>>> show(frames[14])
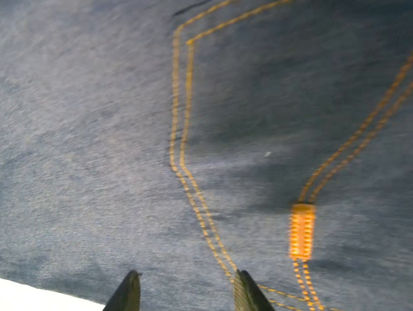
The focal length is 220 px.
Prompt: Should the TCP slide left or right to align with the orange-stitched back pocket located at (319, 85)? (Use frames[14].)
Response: Right

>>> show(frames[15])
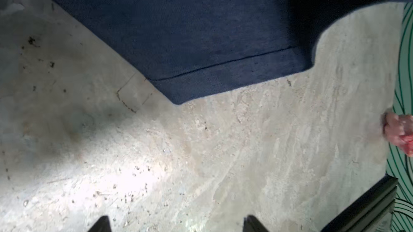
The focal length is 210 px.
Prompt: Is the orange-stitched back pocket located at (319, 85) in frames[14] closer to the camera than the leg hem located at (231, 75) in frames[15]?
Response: Yes

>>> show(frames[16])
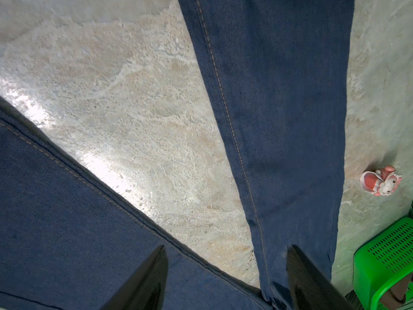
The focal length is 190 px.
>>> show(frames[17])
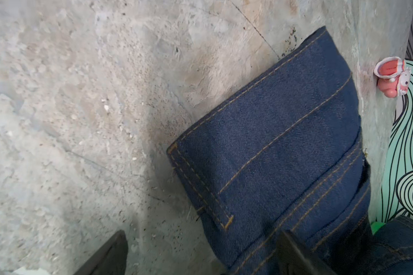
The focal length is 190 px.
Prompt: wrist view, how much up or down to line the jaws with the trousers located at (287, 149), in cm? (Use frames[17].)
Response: Up: 2.3 cm

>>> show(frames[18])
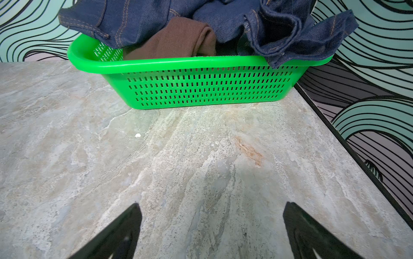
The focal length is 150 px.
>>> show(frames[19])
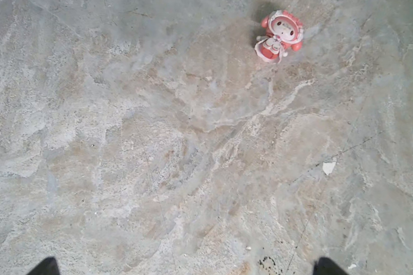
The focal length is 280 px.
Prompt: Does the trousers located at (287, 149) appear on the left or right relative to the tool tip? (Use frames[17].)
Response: Right

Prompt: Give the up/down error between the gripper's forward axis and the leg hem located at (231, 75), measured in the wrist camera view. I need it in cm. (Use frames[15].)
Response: Up: 2.8 cm

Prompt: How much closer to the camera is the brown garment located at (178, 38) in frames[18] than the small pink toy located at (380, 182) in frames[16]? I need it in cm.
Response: 14.0 cm

